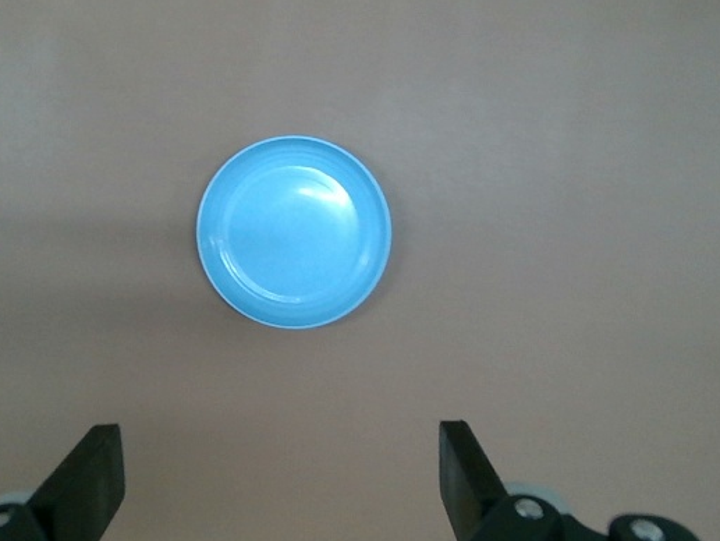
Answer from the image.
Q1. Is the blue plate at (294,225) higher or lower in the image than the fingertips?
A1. higher

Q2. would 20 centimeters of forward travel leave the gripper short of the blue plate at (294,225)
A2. yep

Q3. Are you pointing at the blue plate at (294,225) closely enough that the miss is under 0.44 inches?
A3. nope

